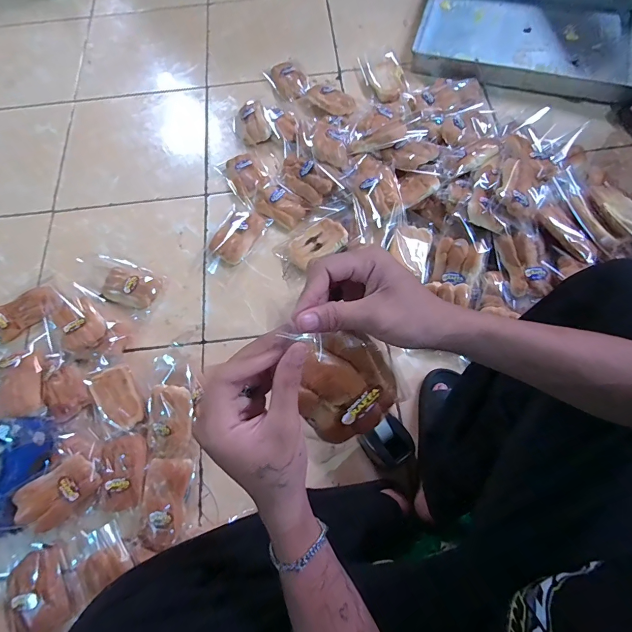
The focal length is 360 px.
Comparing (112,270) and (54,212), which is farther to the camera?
(54,212)

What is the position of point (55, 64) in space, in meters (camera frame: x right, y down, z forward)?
(-0.877, -0.849, 1.228)

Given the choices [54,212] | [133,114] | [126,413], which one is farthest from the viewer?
[133,114]

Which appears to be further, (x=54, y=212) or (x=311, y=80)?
(x=311, y=80)

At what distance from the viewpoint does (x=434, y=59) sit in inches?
40.71

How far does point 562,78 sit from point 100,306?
132.6 centimetres

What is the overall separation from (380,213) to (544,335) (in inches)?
21.67

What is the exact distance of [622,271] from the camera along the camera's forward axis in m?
0.38

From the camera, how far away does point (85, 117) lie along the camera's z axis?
1.07 m

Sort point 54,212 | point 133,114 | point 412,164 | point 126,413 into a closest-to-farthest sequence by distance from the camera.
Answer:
point 126,413 < point 412,164 < point 54,212 < point 133,114

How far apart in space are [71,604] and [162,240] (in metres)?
0.74

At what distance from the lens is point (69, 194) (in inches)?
38.63

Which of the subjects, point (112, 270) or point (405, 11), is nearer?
point (112, 270)

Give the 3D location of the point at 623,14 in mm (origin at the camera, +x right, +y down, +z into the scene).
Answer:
(897, -878, 1014)

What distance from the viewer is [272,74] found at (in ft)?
3.54

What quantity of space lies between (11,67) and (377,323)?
162.4 centimetres

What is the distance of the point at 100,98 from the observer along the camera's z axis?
1.10 meters

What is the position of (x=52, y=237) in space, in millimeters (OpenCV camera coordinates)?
(-675, -202, 940)

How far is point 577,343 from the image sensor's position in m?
0.31

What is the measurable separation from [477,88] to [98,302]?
114.5cm

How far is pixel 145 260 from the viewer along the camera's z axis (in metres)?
0.89

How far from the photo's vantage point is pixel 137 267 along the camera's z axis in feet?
2.85

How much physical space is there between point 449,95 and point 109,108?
3.256 ft
